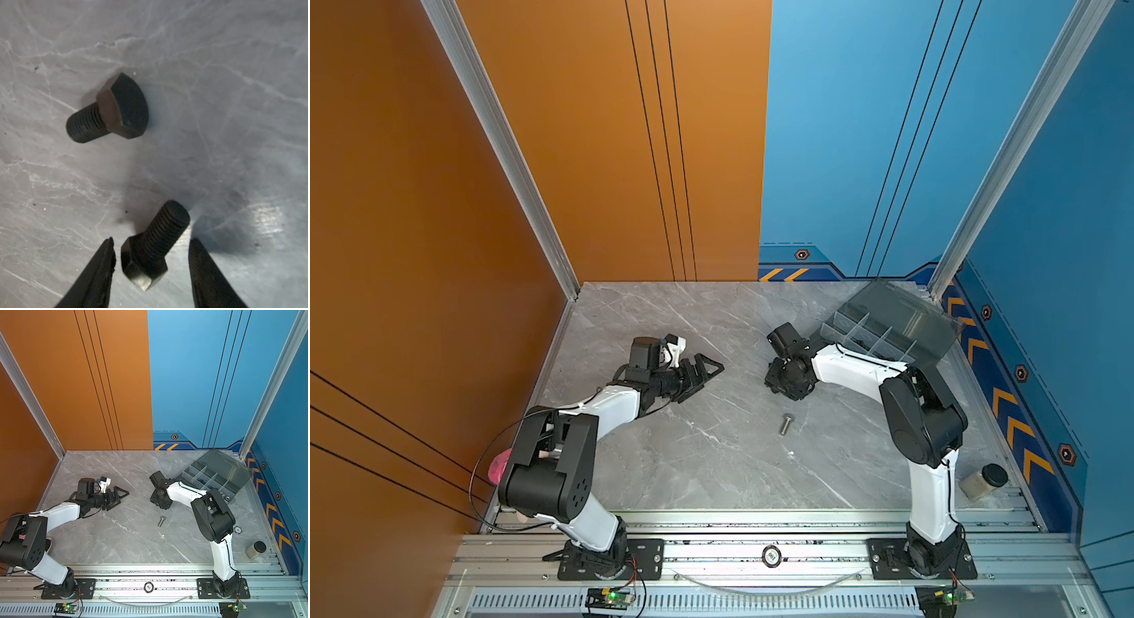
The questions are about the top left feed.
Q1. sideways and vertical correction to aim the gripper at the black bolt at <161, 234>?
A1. right: 0.6 centimetres, up: 1.4 centimetres

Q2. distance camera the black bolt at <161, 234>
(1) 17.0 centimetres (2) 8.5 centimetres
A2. 2

